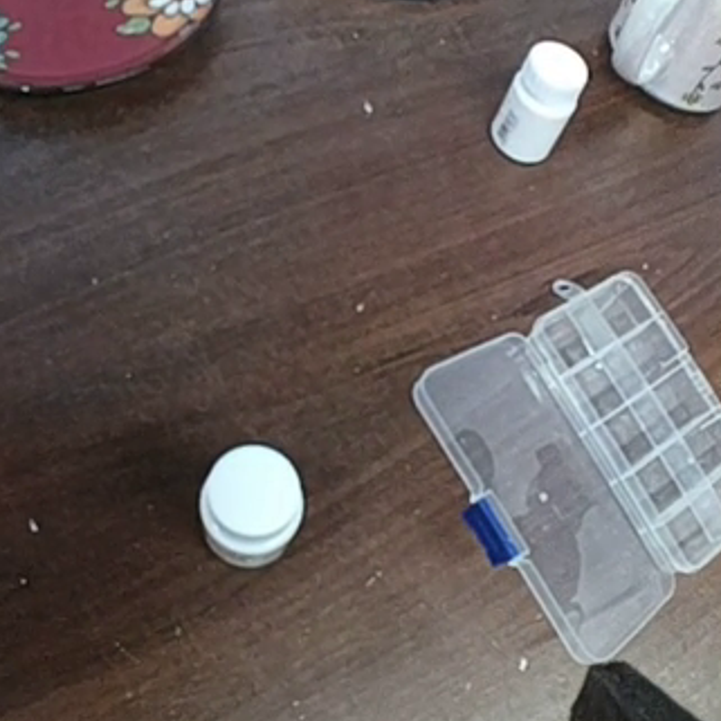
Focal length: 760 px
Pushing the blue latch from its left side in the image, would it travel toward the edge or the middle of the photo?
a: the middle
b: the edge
b
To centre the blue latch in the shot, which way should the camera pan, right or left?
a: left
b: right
b
